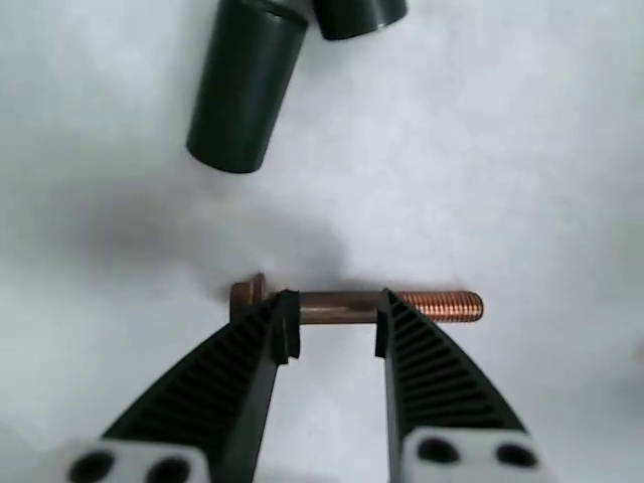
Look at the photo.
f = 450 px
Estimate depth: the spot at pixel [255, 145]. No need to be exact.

Roughly 10 cm.

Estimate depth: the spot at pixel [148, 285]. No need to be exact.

Roughly 14 cm.

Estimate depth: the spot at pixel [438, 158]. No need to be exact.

Roughly 12 cm.

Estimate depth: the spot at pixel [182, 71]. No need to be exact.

Roughly 11 cm.

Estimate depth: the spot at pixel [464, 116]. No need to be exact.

Roughly 11 cm.

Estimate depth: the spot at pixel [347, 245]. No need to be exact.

Roughly 13 cm.

